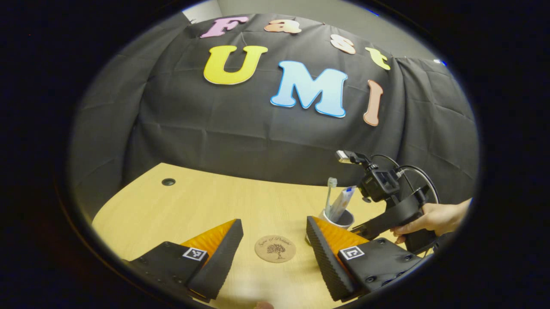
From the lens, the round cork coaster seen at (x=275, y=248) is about 11.0 inches away.
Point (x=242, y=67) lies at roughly 23.3 inches from the camera.
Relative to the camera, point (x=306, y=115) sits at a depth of 27.6 inches.
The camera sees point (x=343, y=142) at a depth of 29.9 inches.
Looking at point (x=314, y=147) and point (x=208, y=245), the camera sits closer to point (x=208, y=245).
